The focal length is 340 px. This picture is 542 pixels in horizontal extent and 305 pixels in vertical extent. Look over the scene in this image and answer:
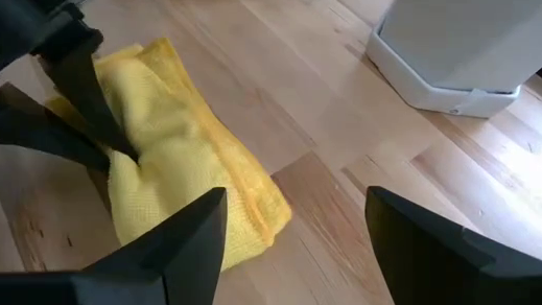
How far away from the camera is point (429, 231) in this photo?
0.241 feet

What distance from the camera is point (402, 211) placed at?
0.276ft

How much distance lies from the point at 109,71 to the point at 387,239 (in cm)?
16.8

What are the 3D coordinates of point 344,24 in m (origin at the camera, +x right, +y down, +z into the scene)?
(0.067, -0.118, 0.307)

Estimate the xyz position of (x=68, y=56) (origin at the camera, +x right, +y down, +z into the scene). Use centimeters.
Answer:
(-9.4, -4.5, 15.4)

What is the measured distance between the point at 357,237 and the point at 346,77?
13.1cm

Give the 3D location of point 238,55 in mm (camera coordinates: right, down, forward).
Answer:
(-26, -77, 266)

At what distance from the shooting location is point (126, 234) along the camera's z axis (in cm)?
16.3

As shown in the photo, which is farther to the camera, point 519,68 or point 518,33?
point 519,68

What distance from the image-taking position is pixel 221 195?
0.099 metres

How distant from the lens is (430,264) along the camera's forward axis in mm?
71

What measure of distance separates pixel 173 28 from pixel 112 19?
50mm

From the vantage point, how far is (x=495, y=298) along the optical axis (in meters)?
0.055

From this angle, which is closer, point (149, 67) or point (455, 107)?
point (149, 67)

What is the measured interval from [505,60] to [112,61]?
0.244m

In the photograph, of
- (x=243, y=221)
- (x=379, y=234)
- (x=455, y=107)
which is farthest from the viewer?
(x=455, y=107)

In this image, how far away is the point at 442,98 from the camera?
246 mm

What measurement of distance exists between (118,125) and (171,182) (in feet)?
0.146

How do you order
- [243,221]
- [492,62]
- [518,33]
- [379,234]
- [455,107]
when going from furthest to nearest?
1. [455,107]
2. [492,62]
3. [518,33]
4. [243,221]
5. [379,234]

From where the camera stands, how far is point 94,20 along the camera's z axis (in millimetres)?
264

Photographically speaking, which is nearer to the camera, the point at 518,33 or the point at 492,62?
the point at 518,33

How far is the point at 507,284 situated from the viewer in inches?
2.05

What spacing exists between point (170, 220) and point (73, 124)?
134 millimetres
